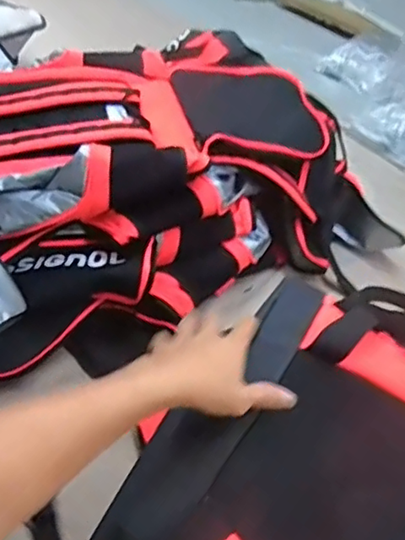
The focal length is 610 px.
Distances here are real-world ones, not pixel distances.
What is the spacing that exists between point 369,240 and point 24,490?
0.918 m

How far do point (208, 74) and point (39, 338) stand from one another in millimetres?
616

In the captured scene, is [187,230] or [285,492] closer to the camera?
[285,492]

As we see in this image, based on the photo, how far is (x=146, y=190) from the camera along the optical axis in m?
0.937

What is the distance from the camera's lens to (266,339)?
635 mm

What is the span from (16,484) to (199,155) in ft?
2.061

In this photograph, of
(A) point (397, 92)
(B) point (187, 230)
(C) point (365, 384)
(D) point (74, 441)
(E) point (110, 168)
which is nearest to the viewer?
(D) point (74, 441)

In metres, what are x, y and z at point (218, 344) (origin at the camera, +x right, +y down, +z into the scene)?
(0.015, 0.071, 0.574)

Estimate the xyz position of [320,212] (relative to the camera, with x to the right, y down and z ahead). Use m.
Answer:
(0.204, -0.099, 1.080)

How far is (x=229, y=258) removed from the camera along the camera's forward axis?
103.5 cm

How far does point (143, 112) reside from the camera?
1060 mm

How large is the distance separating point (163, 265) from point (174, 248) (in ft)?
0.107

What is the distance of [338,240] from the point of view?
117.9 centimetres

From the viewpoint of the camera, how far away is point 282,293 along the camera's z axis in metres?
0.684

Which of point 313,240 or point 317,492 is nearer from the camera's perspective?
point 317,492

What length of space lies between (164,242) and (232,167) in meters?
0.182

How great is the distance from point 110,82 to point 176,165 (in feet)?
0.902

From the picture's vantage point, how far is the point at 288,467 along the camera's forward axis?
1.991ft

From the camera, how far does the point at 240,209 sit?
3.406 feet

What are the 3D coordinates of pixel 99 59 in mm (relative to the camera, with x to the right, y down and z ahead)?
(-200, -403, 1183)

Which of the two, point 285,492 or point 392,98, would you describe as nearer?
point 285,492

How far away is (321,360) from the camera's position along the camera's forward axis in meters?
0.639

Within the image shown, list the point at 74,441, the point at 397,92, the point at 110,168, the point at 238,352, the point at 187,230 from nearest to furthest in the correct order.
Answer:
1. the point at 74,441
2. the point at 238,352
3. the point at 110,168
4. the point at 187,230
5. the point at 397,92
